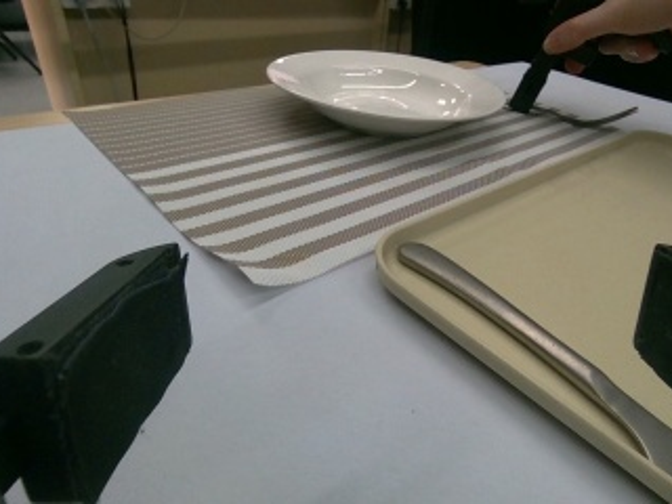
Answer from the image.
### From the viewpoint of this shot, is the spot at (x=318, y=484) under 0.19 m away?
Yes.

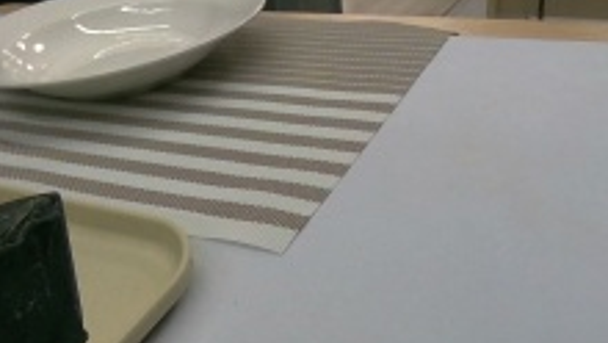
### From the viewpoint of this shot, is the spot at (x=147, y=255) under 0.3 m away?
Yes.

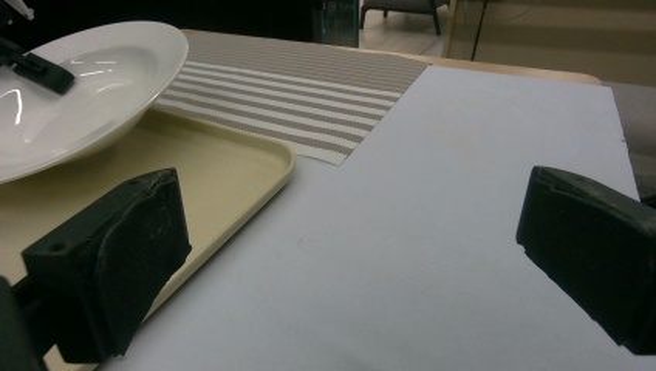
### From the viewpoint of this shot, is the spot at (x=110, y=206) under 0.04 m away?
No.

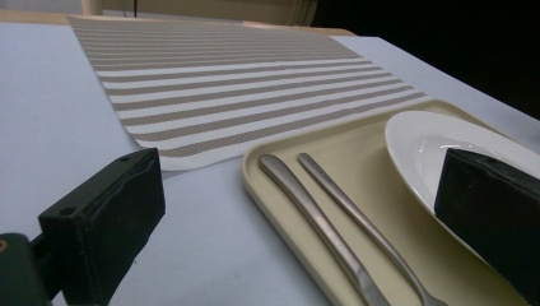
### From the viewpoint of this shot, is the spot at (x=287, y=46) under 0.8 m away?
Yes.

